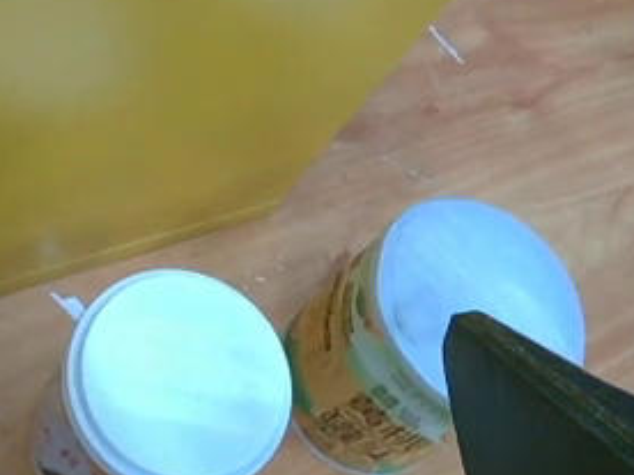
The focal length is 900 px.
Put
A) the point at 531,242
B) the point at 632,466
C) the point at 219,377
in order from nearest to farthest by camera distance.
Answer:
the point at 632,466, the point at 219,377, the point at 531,242

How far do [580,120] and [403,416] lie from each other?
0.850ft

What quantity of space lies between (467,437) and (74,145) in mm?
141

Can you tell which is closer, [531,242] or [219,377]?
[219,377]

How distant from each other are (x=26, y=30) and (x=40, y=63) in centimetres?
1.4

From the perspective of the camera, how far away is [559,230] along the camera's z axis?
17.73 inches

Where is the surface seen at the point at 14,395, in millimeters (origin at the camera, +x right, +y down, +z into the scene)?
(-104, 55, 300)

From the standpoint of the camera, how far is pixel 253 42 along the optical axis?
9.30 inches

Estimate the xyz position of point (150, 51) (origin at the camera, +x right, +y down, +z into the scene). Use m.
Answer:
(-0.040, -0.045, 0.213)

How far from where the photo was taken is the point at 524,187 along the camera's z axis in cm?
45.4

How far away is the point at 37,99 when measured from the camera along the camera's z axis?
20.7 centimetres

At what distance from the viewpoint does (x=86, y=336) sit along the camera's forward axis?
244 mm

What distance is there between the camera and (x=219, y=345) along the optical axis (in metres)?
0.259

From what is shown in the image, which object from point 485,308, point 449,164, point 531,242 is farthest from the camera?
point 449,164

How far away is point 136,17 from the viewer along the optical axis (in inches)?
7.74

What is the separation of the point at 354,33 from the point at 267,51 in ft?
0.098

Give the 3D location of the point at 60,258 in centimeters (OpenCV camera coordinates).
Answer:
(-9.0, 0.7, 30.8)

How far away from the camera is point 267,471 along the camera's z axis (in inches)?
12.93

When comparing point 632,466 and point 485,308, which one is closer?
point 632,466

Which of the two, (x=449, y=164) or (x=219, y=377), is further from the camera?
(x=449, y=164)

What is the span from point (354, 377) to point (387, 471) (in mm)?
58

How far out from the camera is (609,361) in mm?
425

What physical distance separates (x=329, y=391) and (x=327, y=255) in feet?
0.276
